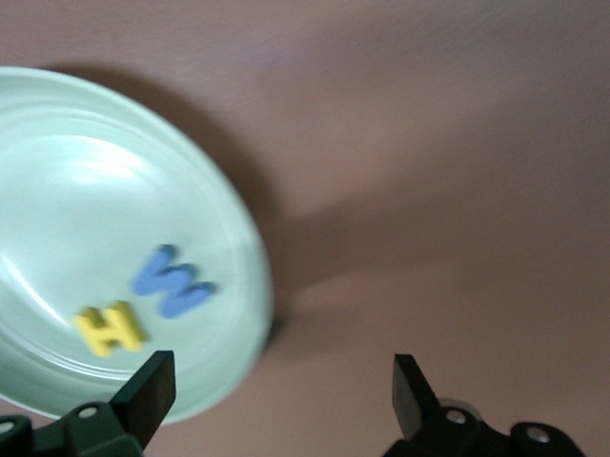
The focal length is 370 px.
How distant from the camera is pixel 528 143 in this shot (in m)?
0.17

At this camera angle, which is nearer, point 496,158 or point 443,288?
point 496,158

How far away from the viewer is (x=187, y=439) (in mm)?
261

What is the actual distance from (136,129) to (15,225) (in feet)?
0.31

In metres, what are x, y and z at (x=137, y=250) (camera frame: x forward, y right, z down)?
(0.199, -0.092, 0.010)

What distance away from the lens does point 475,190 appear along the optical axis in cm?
18.2

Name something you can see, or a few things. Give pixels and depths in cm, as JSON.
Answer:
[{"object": "green plate", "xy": [56, 171], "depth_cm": 18.4}]

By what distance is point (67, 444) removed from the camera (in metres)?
0.09

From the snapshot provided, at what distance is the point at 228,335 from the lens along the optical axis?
206mm

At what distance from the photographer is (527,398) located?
231 mm

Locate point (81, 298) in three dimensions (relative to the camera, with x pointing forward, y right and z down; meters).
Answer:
(0.213, -0.132, 0.038)

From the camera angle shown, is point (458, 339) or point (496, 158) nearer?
point (496, 158)

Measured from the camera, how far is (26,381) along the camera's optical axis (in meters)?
0.22

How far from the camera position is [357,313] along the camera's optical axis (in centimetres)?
21.3

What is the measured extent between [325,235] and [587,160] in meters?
0.13

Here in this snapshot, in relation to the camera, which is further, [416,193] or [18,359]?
[18,359]

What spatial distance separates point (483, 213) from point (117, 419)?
0.18 m

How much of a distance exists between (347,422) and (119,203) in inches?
7.77
